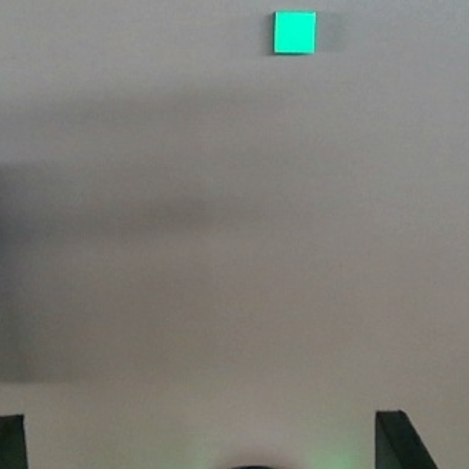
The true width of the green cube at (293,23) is 3.5 centimetres.
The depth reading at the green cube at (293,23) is 51.9 centimetres.
